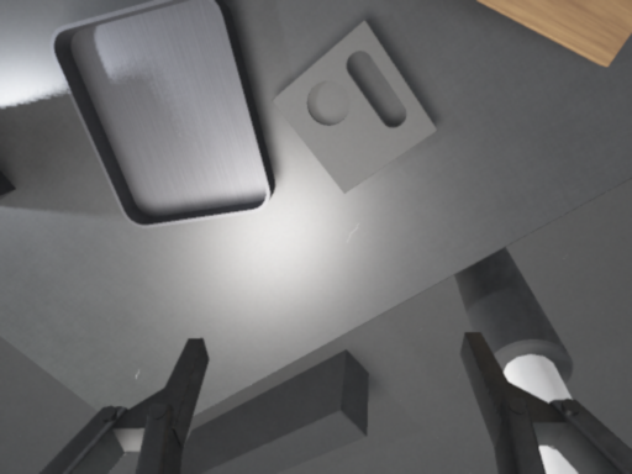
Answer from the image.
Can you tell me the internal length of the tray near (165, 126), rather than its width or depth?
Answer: 18.4 cm
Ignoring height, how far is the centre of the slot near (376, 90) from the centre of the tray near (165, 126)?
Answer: 19.1 cm
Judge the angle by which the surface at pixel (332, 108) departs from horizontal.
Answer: 0 deg
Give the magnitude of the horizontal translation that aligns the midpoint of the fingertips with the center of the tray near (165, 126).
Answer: 17.8 cm
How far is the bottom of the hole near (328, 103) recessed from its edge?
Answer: 0.5 cm
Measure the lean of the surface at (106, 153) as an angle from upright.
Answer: 2 deg
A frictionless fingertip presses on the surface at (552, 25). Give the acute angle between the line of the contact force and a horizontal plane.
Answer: 71 deg
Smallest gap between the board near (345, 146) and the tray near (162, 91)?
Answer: 1.9 cm
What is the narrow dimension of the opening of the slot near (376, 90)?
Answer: 2.2 cm
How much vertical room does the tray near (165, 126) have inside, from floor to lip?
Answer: 2.2 cm
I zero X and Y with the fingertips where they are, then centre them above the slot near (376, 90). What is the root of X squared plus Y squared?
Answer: 5.8 cm
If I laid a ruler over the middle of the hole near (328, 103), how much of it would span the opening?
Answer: 3.8 cm
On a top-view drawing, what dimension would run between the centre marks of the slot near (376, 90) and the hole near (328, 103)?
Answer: 4.3 cm
